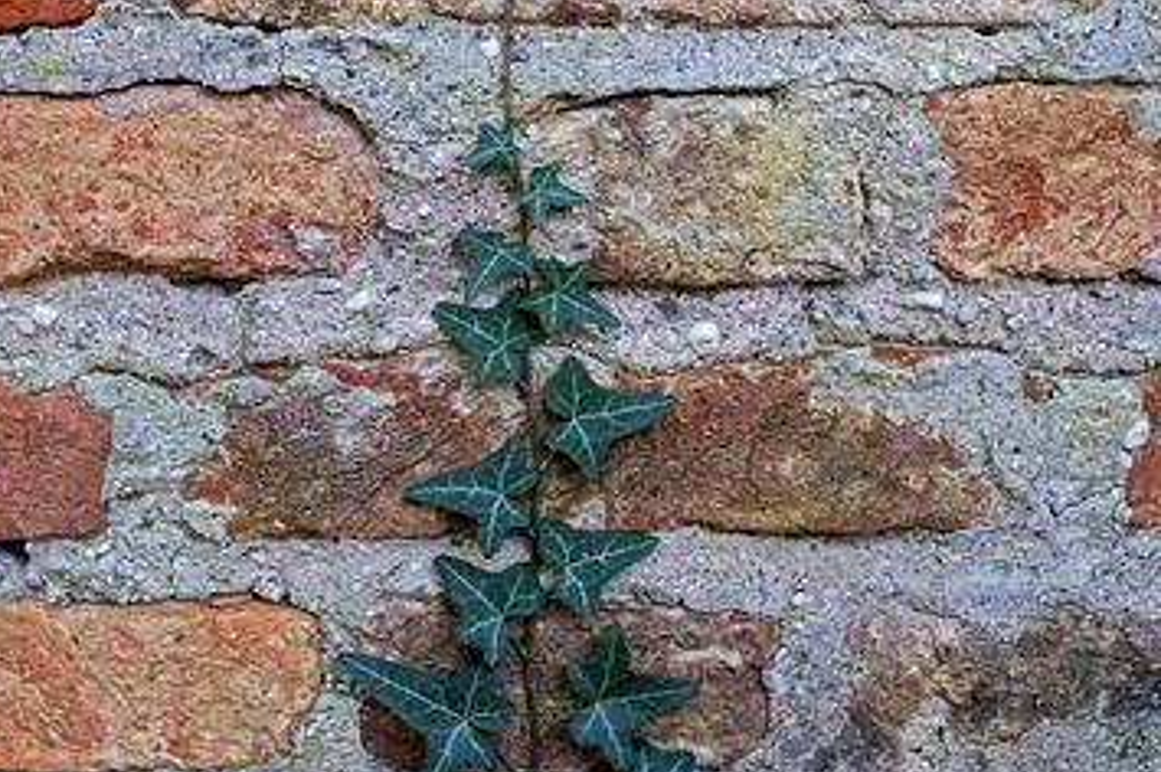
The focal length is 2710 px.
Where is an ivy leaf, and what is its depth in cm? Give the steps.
Position in the image: (436, 708)
Opposite edges: (348, 652), (495, 757)
Span in the image = √((495 − 348)² + (757 − 652)²) = 181 px
Physical span ≈ 5.0 cm
Depth = focal length × physical span ÷ span in the image = 2710 × 5.0 ÷ 181 = 74.9 cm
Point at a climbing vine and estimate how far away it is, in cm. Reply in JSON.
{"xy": [502, 619], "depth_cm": 75.0}
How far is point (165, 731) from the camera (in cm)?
75.6
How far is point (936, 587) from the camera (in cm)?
76.7
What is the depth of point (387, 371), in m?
0.75
